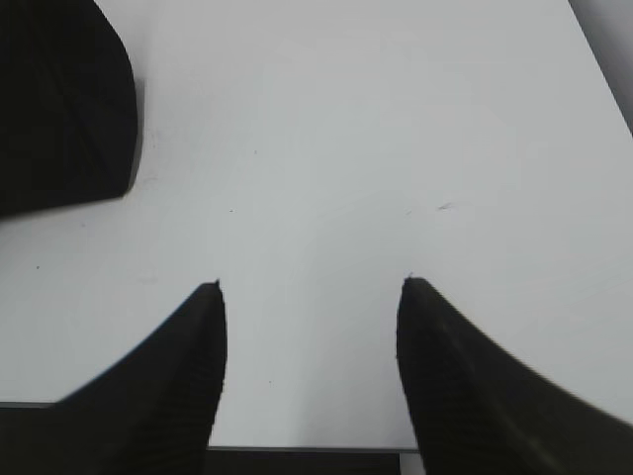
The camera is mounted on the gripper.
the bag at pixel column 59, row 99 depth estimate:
336 mm.
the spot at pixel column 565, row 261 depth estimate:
380 mm.
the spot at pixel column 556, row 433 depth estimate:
62 mm.
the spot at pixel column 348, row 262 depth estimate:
380 mm.
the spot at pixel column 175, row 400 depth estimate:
79 mm.
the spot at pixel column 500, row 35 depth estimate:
548 mm.
